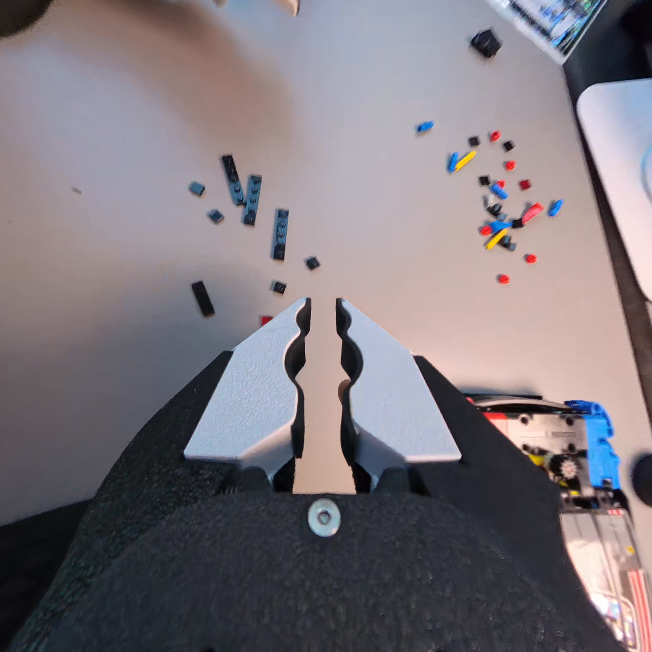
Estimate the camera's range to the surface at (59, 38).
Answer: 20.4 cm.
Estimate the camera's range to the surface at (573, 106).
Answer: 26.8 cm.
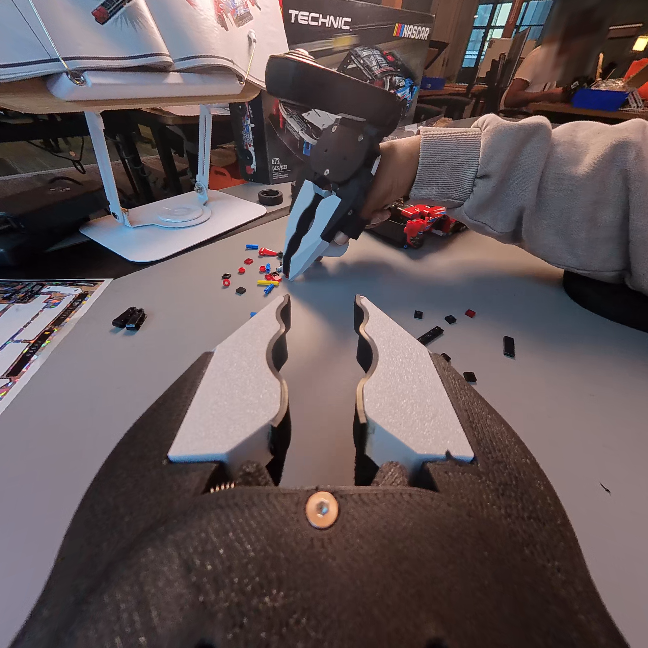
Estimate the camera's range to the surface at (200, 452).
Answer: 6.4 cm.
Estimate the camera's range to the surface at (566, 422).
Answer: 19.8 cm.
